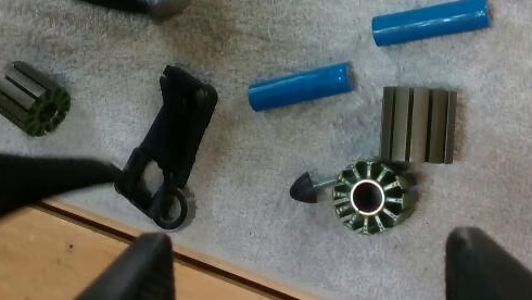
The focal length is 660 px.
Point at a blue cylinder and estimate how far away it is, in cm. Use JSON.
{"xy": [463, 15], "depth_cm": 36.6}
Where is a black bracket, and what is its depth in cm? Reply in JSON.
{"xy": [171, 144], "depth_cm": 43.3}
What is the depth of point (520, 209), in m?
0.362
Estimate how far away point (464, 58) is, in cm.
37.9
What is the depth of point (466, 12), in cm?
36.6
